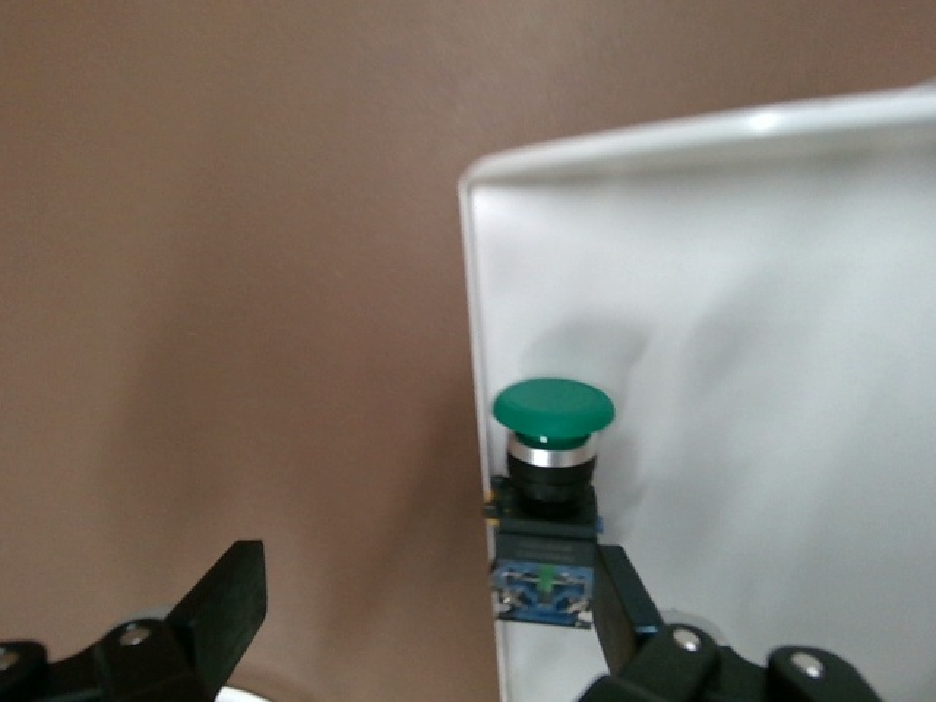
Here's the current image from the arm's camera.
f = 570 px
1. How much up or down, in gripper terms, separates the jaws' aim from the green-capped button at [553, 413]? (Unit: m) Roughly is fine.
0.04 m up
2. lateral delta fingertips to the green-capped button at [553, 413]
(Unit: m) Roughly is fine.
0.03 m to the right
